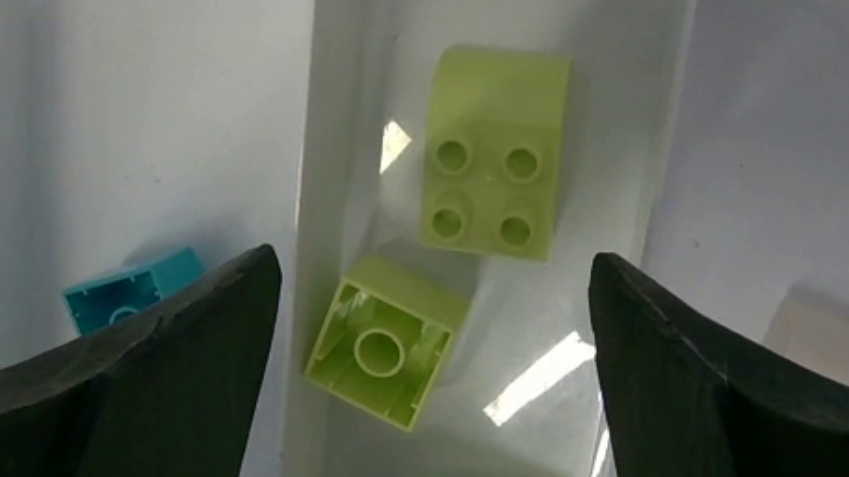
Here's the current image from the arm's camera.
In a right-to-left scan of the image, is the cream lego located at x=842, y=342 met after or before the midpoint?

before

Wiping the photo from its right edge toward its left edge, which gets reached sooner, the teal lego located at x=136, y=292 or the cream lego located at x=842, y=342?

the cream lego

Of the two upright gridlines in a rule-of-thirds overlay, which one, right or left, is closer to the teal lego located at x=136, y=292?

left

